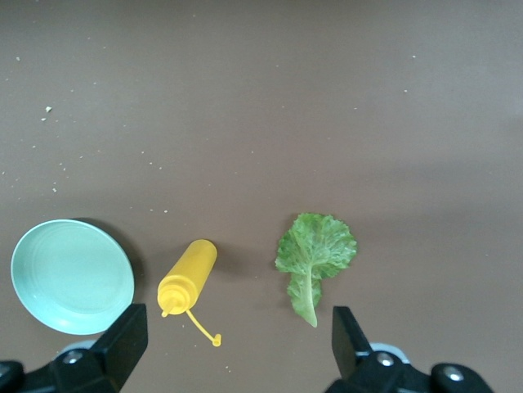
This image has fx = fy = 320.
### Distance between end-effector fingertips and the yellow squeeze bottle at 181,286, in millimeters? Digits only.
211

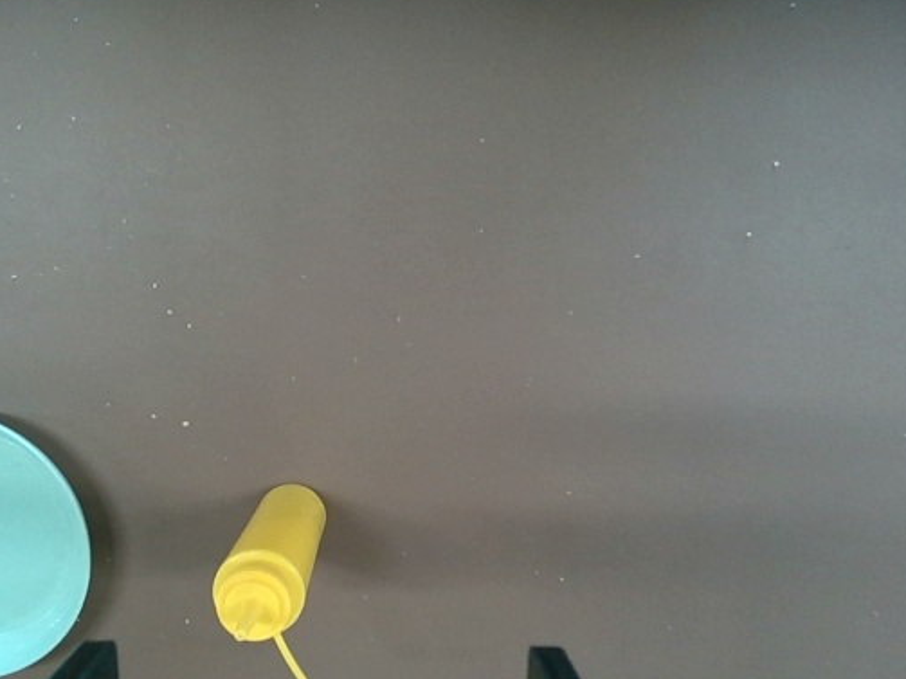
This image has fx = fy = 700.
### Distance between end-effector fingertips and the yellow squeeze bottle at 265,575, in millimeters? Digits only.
181

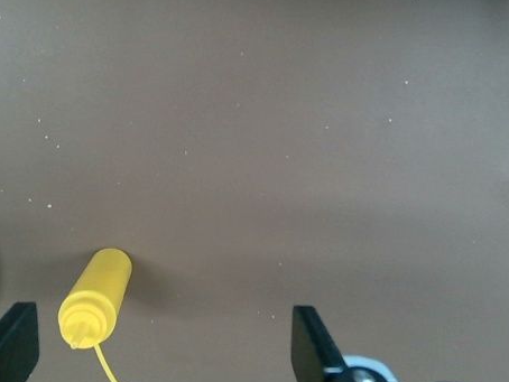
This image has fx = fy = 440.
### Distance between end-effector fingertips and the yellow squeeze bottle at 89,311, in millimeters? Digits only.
211

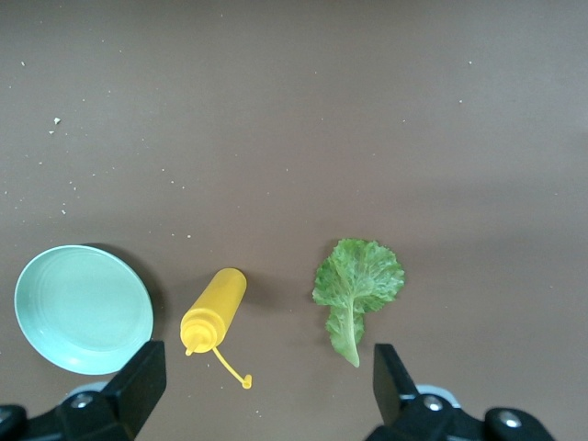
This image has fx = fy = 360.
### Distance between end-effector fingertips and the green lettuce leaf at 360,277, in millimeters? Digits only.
324

